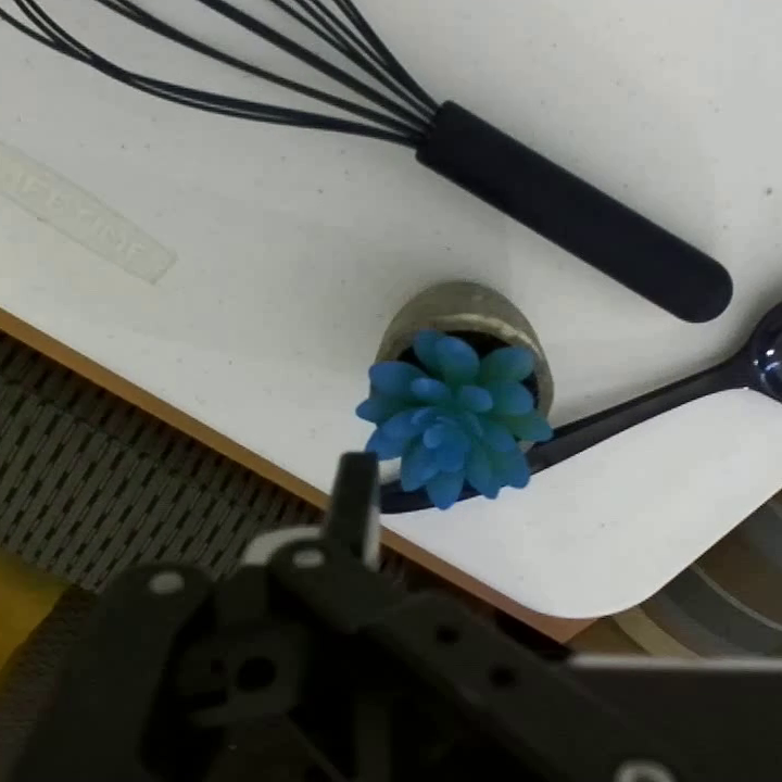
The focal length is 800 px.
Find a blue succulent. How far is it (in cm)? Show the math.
Location: (451, 405)
Opposite edges: (373, 435), (531, 396)
Size in pixels = √((531 − 373)² + (435 − 396)²) = 163 px
Real size ≈ 5.2 cm
Distance = focal length × real size / size in pixels = 800 × 5.2 / 163 = 25.5 cm
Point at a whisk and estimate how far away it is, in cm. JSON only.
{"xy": [470, 153], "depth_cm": 25.7}
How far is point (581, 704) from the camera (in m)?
0.078
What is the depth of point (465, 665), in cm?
8.6
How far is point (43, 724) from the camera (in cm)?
8.3
